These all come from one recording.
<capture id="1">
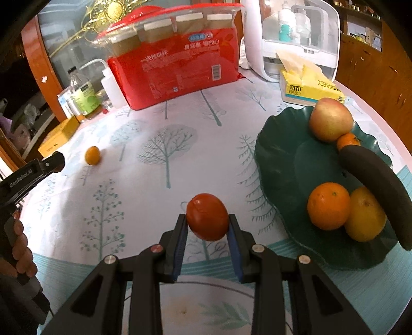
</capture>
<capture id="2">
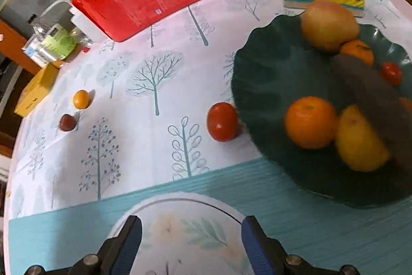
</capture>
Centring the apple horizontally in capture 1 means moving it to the left.
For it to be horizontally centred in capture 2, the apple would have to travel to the left.
